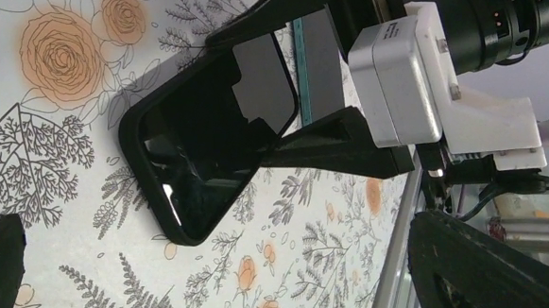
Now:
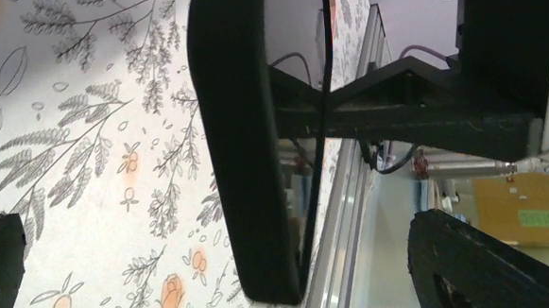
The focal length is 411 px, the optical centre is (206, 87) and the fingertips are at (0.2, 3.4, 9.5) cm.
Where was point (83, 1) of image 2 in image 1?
[196, 32]
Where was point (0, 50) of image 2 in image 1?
[145, 58]
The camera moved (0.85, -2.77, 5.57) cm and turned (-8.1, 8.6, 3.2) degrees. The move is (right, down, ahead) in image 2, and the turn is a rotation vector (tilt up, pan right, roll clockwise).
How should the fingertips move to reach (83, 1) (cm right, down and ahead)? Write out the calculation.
Match in image 1: (196, 32)
Lens distortion: small
Without the rotation = (196, 32) rotated by (8.1, -8.6, -3.2) degrees = (127, -28)
Disparity in x = 127 - 83 = 44 px
Pixels from centre = 127 - 206 = -79 px
Depth = (focal length · move right - pixels from centre · move ahead) / disparity = (411 · 0.85 - (-79) · 5.57) / 44 = (349.35 - (-440.03)) / 44 = 789.38 / 44 = 17.9 cm
Right of the camera = (x - centre x) · depth / focal length = (83 - 206) · 17.9 / 411 = -5.4 cm
Down from the camera = (y - centre y) · depth / focal length = (1 - 87) · 17.9 / 411 = -3.7 cm
Offset = (right, down, depth) - fingertips = (-5.4, -3.7, 17.9) - (0.2, 3.4, 9.5) = (-5.6, -7.1, 8.4) cm
Would closing now pinch that exact spot? no
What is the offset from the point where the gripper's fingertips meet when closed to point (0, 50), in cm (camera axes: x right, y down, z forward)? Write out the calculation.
Match in image 1: (145, 58)
Lens distortion: small
Without the rotation = (145, 58) rotated by (8.1, -8.6, -3.2) degrees = (75, 2)
Disparity in x = 75 - 0 = 75 px
Pixels from centre = 75 - 206 = -131 px
Depth = (focal length · move right - pixels from centre · move ahead) / disparity = (411 · 0.85 - (-131) · 5.57) / 75 = (349.35 - (-729.67)) / 75 = 1079.02 / 75 = 14.4 cm
Right of the camera = (x - centre x) · depth / focal length = (0 - 206) · 14.4 / 411 = -7.2 cm
Down from the camera = (y - centre y) · depth / focal length = (50 - 87) · 14.4 / 411 = -1.3 cm
Offset = (right, down, depth) - fingertips = (-7.2, -1.3, 14.4) - (0.2, 3.4, 9.5) = (-7.4, -4.7, 4.9) cm
Would closing now pinch that exact spot? no
